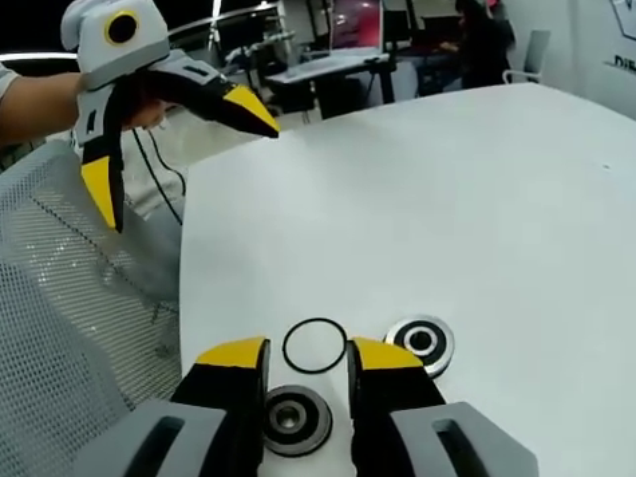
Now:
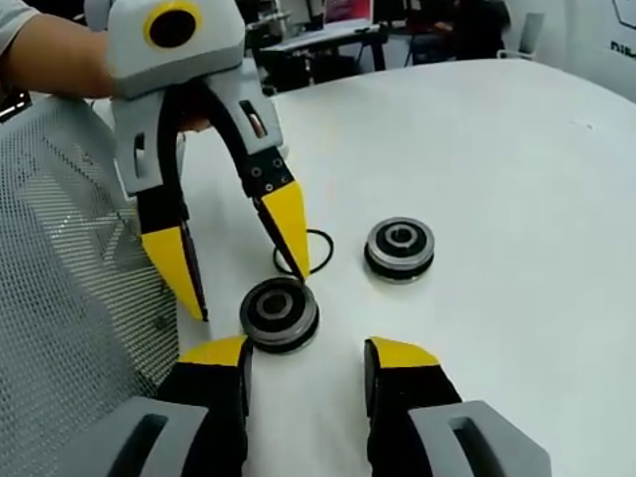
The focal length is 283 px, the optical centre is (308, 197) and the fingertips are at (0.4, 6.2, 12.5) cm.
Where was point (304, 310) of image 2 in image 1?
[318, 424]
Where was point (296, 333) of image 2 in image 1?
[311, 446]
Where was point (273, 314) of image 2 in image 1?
[287, 428]
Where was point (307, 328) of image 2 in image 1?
[321, 441]
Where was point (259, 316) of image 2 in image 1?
[273, 430]
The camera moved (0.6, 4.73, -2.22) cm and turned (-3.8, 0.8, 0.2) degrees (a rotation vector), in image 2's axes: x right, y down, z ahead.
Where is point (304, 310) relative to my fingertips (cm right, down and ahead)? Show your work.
Same point in image 1: (318, 424)
Lens distortion: too large to triangulate
Depth by eye ~ 13.7 cm
Right of the camera ~ -0.2 cm
Down from the camera ~ 5.8 cm
From the fingertips = (right, down, depth) - fingertips = (-0.2, 5.8, 13.7) - (0.4, 6.2, 12.5) = (-0.6, -0.4, 1.2) cm
If I closed now, would that point be between the fingertips? maybe
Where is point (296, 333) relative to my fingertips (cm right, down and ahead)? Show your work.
Same point in image 1: (311, 446)
Lens distortion: too large to triangulate
Depth by eye ~ 12.9 cm
Right of the camera ~ -0.6 cm
Down from the camera ~ 6.8 cm
From the fingertips = (right, down, depth) - fingertips = (-0.6, 6.8, 12.9) - (0.4, 6.2, 12.5) = (-1.0, 0.6, 0.4) cm
If I closed now, would that point be between the fingertips? yes
